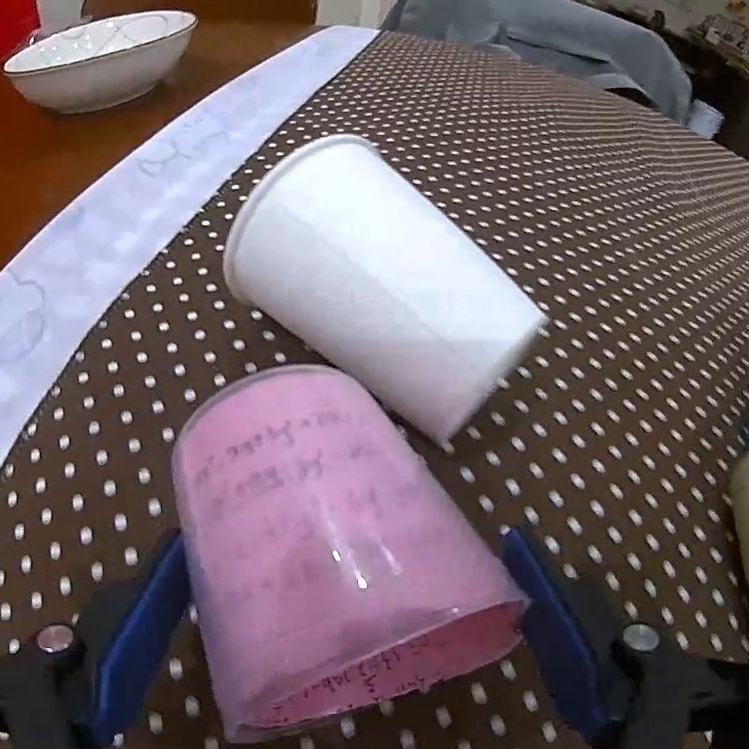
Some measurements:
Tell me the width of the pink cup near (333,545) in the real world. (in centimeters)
Approximately 5.3 centimeters.
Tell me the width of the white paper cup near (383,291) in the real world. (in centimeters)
Approximately 5.7 centimeters.
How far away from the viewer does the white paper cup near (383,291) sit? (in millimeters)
It's 134 millimeters away.
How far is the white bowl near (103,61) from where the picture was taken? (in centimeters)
The white bowl near (103,61) sits about 27.1 centimeters away.
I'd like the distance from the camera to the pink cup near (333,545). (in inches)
Somewhere near 3.3 inches.
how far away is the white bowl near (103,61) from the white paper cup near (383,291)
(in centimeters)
About 31.4 centimeters apart.
